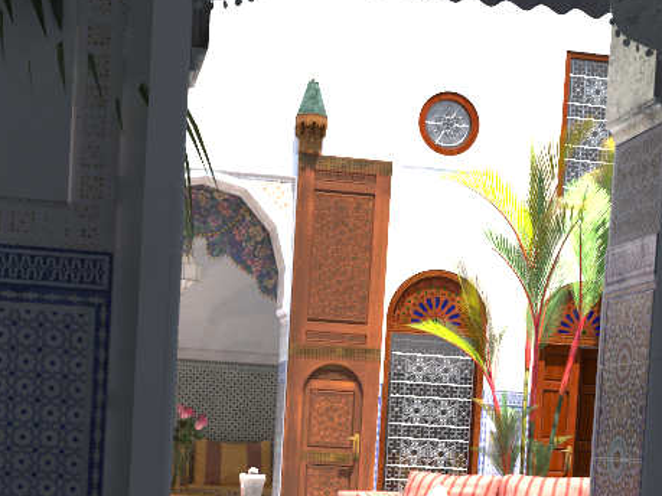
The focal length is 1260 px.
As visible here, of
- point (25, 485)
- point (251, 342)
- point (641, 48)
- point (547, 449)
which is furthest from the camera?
point (251, 342)

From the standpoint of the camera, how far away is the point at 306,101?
7.87 metres

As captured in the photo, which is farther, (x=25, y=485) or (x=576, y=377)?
(x=576, y=377)

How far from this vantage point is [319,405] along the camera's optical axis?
25.1 feet

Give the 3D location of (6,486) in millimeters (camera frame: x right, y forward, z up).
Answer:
(-749, 2846, -540)

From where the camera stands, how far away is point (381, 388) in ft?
25.6

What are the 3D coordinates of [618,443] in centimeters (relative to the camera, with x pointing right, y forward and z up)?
(69, 302, -46)

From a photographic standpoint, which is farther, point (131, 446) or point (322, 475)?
point (322, 475)

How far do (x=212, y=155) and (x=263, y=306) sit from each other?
250 centimetres

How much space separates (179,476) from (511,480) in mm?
2641

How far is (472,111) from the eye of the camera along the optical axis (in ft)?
26.8

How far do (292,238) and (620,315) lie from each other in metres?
4.81

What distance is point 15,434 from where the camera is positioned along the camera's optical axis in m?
2.87

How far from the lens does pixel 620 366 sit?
3.06 metres

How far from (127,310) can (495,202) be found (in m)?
5.37

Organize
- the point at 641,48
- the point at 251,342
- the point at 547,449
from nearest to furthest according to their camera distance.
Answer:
1. the point at 641,48
2. the point at 547,449
3. the point at 251,342

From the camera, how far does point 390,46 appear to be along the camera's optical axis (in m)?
8.12

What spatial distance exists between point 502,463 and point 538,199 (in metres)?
1.48

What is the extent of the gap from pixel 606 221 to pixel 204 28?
4.60 metres

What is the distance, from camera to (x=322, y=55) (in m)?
8.01

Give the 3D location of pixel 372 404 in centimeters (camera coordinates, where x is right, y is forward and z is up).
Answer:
(26, 771, -94)

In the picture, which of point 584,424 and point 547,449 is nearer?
point 547,449

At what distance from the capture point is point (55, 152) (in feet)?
9.76
